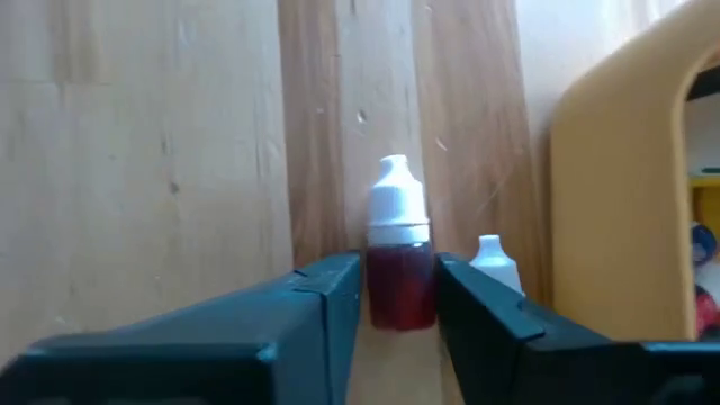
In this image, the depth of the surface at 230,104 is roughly four inches.
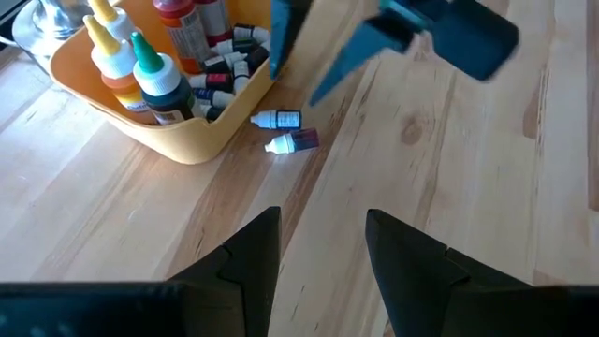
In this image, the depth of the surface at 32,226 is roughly ten inches.
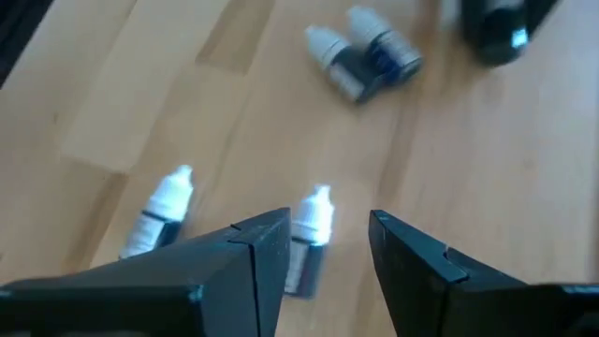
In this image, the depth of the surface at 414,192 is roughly six inches.
